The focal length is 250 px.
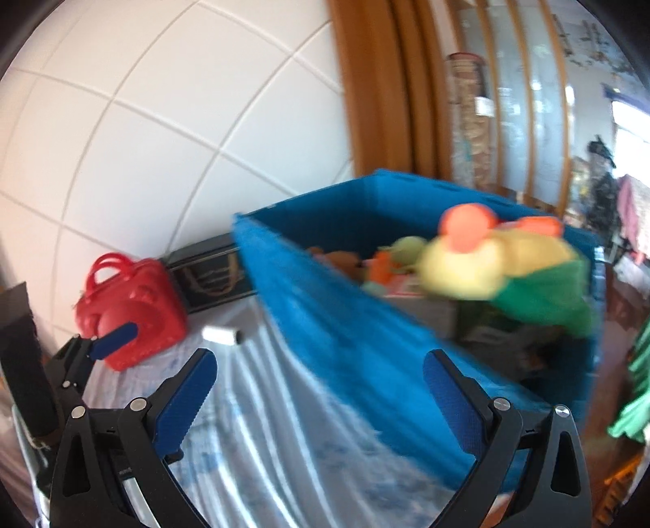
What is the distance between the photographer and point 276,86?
2.017 ft

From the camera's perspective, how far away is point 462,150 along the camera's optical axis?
2.918 feet

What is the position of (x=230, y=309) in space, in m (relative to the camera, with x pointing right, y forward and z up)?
(-0.260, 0.696, -0.097)

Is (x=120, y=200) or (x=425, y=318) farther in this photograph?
(x=120, y=200)

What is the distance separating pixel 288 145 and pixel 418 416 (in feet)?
2.624

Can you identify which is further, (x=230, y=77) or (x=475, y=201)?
(x=230, y=77)

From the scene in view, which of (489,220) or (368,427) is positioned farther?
(368,427)

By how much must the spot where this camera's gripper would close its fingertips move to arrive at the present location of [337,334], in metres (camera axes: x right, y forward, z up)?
(0.017, 0.119, -0.022)

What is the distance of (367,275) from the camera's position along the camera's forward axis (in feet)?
1.573

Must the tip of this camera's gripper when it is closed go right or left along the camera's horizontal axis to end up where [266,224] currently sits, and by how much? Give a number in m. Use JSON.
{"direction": "left", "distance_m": 0.111}

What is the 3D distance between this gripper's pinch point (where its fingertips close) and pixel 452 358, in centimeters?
8.2

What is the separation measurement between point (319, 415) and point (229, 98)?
0.843 m

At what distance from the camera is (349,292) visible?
0.684 ft

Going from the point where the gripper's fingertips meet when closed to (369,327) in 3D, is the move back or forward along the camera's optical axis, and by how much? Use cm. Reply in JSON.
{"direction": "forward", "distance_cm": 6.5}

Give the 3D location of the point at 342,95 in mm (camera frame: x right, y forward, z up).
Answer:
(81, 713, 640)

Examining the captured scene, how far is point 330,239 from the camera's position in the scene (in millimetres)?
597

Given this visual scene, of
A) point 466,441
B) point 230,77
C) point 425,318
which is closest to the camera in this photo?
point 466,441

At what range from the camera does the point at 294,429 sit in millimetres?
381

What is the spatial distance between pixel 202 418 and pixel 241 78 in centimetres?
90.1

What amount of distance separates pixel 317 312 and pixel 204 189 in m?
0.620

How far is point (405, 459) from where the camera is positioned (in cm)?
30.6

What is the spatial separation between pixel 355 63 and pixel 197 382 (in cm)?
88.2

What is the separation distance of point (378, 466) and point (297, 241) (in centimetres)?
47.3

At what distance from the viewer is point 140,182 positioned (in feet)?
1.853

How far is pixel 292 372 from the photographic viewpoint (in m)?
0.488

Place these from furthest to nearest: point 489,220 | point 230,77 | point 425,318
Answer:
point 230,77 → point 425,318 → point 489,220

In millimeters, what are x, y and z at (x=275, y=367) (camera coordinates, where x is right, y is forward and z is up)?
(-94, 503, -193)
